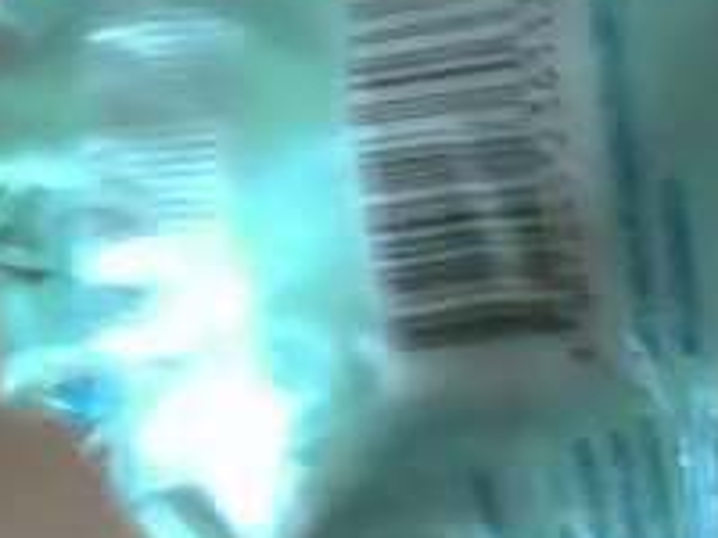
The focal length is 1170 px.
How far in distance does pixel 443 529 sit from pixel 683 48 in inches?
1.48

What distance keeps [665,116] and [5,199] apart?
5.5 centimetres

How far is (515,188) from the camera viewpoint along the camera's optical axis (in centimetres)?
7.8

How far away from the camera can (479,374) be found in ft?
0.268

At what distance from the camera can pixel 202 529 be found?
92 millimetres

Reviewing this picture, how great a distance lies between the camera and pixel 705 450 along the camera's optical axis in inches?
3.26

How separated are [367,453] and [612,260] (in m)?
0.022

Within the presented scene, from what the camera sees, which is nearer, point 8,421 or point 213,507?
point 213,507

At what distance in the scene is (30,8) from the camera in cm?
10.1

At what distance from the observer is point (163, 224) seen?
8.9cm

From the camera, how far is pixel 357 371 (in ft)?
0.276

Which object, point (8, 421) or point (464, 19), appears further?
point (8, 421)

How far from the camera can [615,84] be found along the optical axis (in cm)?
7.6

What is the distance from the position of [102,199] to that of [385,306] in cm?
2.4

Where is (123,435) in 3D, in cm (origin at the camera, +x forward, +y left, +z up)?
(9.5, 1.9, -1.3)

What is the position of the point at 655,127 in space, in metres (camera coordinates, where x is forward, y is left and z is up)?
(0.077, -0.020, 0.009)

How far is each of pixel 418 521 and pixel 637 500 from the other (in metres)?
0.016

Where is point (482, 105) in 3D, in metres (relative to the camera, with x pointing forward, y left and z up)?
(0.077, -0.008, 0.011)

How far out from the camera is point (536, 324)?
8.0 cm
